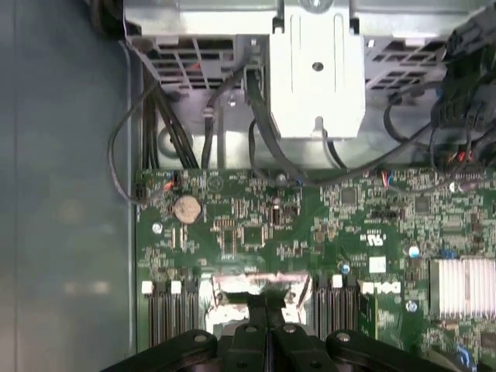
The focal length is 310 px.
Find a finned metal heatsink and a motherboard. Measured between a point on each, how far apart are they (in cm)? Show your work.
Finned metal heatsink: pixel (462, 283), depth ≈ 22.9 cm
Motherboard: pixel (366, 256), depth ≈ 23.8 cm
Offset in the image plane ≈ 7.3 cm
Depth offset = 23.8 − 22.9 = 0.9 cm
Distance = √(offset in the image plane² + depth offset²) = √(7.3² + 0.9²) = 7.4 cm
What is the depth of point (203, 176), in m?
0.235
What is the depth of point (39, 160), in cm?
12.6
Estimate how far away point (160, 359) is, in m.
0.093
